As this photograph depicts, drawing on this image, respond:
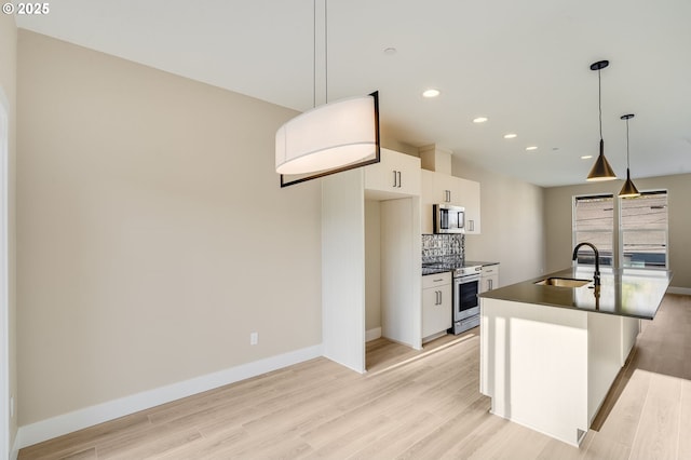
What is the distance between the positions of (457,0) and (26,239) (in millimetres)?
3191

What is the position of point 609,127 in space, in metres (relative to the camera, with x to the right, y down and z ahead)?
(3.39, -1.31, 4.30)

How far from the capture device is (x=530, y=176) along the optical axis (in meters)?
7.68

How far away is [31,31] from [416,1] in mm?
2617

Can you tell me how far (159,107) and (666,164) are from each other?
8.71 m

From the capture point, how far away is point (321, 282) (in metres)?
3.94

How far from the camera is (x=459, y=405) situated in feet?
9.11

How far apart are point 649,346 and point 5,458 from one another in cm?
616

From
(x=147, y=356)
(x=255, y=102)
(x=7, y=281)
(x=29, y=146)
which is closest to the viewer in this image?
(x=7, y=281)

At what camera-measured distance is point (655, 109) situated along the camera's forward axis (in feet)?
12.2

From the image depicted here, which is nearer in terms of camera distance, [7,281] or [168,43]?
[7,281]

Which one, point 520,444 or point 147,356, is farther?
point 147,356

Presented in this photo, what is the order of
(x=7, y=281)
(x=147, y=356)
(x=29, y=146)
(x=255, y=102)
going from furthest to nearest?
(x=255, y=102) → (x=147, y=356) → (x=29, y=146) → (x=7, y=281)

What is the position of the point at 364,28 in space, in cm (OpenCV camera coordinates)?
(13, -137, 228)

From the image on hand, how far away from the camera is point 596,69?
2.80 meters

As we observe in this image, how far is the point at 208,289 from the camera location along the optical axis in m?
3.08

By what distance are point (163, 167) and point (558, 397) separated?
3.50 meters

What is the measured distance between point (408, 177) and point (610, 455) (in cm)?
300

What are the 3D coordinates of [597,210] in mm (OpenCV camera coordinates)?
(6556, -519, 8703)

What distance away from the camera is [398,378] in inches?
130

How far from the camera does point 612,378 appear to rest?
114 inches

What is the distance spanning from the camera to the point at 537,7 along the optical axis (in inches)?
81.1

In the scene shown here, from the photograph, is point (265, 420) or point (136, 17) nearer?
point (136, 17)
